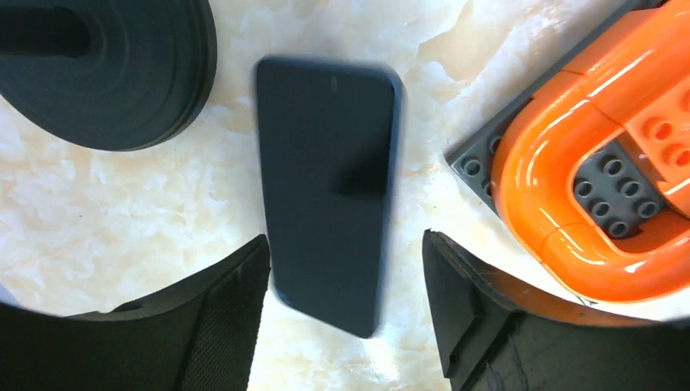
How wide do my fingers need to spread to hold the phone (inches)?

2.8

